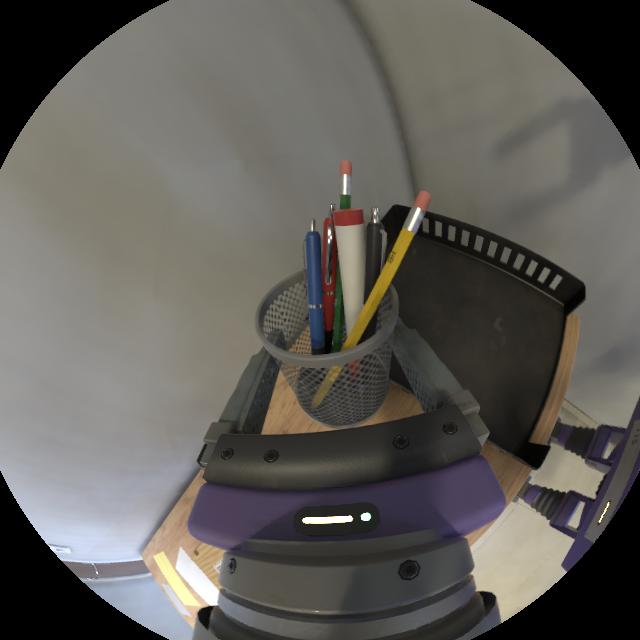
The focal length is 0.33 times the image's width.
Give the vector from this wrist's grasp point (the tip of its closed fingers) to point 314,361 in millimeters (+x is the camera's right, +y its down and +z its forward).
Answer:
(-12, 10, -78)

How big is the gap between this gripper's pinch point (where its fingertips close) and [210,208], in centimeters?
17.1

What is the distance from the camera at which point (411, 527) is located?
1.02 inches

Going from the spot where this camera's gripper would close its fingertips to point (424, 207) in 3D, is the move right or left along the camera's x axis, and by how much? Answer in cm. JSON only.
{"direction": "right", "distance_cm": 4.2}

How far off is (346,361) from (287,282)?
76 mm

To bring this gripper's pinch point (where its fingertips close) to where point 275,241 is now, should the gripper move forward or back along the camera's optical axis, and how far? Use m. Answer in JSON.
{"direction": "forward", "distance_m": 0.086}

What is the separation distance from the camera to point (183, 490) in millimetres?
313

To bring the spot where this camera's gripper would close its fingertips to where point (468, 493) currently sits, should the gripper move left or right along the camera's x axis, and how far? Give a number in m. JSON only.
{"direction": "right", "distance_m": 0.023}

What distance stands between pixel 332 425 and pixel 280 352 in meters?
0.089

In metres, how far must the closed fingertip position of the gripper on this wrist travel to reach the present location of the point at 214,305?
0.152

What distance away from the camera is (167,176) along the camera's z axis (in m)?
0.127

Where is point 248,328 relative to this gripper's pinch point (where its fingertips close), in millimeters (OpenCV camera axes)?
(-110, 4, 118)

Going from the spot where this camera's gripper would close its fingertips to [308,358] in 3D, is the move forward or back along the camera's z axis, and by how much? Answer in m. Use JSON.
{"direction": "back", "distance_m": 0.078}

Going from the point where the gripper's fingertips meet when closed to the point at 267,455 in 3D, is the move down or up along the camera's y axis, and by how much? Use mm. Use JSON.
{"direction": "down", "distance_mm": 32}

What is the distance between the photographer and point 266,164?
190 millimetres

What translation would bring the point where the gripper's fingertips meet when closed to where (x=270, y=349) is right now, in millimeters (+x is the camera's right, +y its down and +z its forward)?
(-33, 6, -69)

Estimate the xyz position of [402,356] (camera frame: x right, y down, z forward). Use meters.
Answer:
(0.046, 0.020, 0.112)

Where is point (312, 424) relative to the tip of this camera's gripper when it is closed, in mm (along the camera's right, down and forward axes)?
(-21, 142, 112)

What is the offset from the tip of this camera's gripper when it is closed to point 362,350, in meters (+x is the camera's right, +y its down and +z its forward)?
(0.008, 0.005, -0.078)
